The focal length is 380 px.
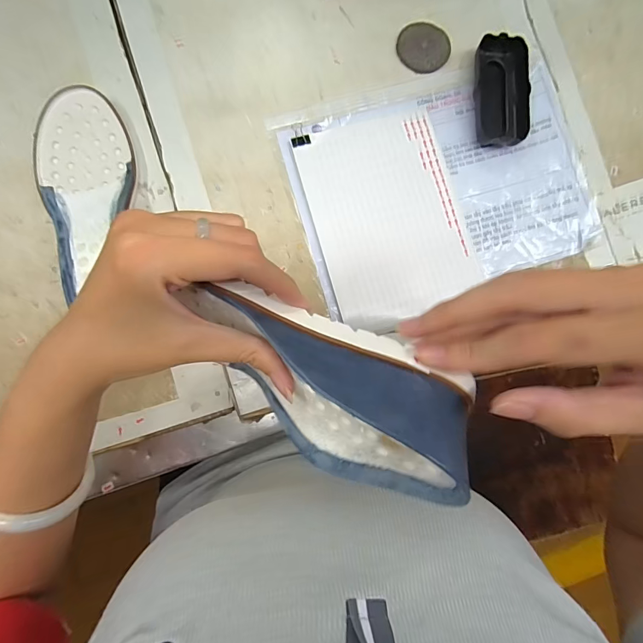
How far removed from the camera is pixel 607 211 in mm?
414

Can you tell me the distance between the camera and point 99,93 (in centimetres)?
36.4

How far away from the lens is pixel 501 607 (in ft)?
0.577

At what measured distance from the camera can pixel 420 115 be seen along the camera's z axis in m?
0.396

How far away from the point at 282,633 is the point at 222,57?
0.471 metres

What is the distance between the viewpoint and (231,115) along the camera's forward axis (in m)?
0.385

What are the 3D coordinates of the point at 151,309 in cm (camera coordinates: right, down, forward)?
(-7.7, -0.6, 17.1)

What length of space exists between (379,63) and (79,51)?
0.307m

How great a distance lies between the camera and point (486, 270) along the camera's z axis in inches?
15.48

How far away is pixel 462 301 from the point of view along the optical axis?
0.173m

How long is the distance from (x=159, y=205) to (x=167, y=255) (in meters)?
0.255

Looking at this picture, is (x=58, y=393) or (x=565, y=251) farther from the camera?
(x=565, y=251)

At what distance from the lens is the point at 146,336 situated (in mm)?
183

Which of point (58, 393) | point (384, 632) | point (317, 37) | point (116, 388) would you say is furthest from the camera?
point (317, 37)

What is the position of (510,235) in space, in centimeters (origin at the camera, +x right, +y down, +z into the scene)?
(19.8, -9.0, 39.6)

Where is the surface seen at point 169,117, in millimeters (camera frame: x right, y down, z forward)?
(-154, -207, 383)

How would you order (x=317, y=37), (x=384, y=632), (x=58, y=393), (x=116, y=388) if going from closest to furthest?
(x=384, y=632)
(x=58, y=393)
(x=116, y=388)
(x=317, y=37)

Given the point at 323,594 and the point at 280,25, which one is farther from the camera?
the point at 280,25

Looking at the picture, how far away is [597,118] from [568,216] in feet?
0.423

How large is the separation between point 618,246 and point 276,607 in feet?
1.538

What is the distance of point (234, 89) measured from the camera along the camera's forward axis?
0.387m

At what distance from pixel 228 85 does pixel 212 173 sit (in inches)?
3.70

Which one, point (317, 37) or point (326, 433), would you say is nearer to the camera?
point (326, 433)
